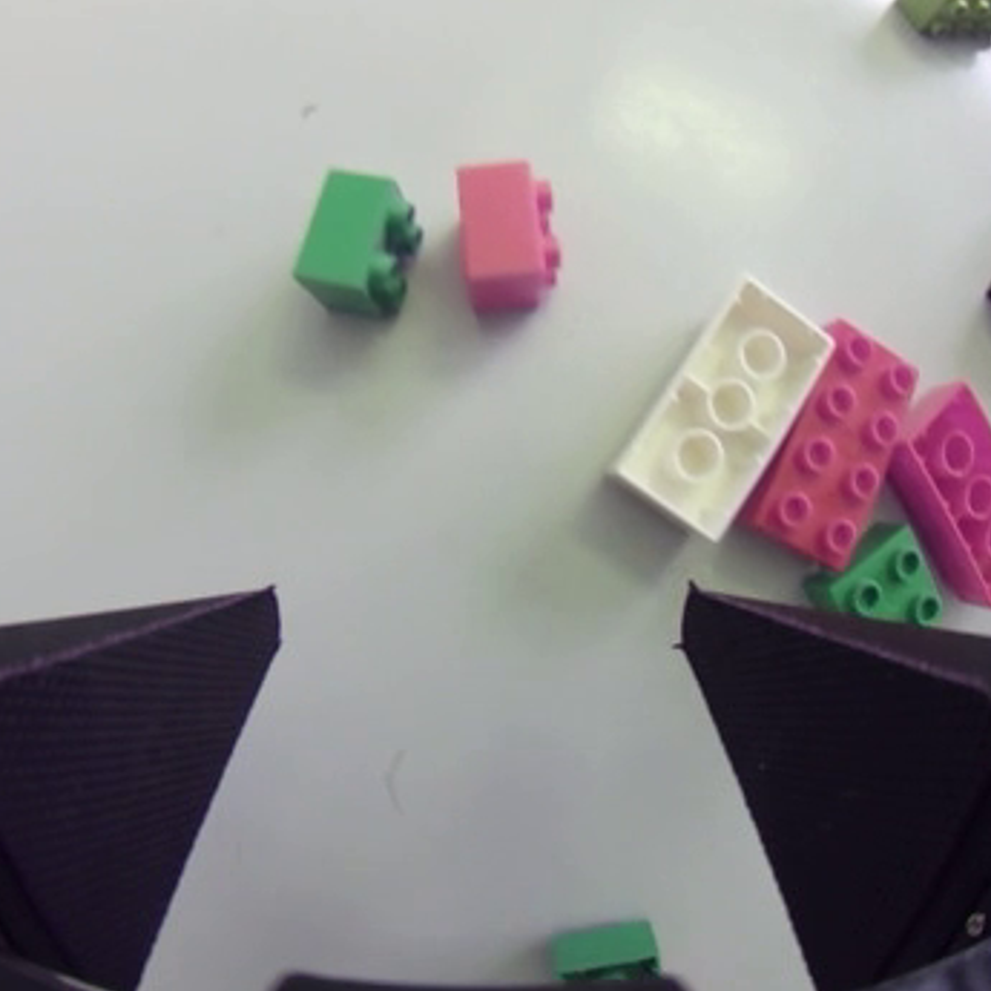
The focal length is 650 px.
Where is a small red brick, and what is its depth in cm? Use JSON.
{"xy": [506, 234], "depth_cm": 15.2}
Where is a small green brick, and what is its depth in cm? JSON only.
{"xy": [354, 242], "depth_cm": 15.5}
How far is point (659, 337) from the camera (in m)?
0.179
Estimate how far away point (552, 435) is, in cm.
17.9
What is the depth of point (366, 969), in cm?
16.7
